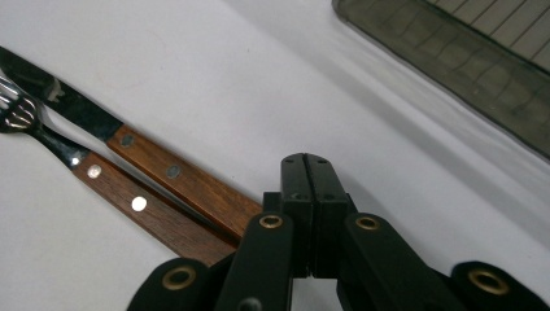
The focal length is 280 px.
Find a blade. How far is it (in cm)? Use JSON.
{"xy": [40, 84], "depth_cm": 14.7}
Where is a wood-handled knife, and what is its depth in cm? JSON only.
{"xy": [217, 201], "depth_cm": 10.7}
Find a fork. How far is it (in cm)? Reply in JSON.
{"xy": [193, 241], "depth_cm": 10.3}
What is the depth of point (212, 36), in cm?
15.2
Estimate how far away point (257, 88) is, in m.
0.136
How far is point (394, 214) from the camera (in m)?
0.108
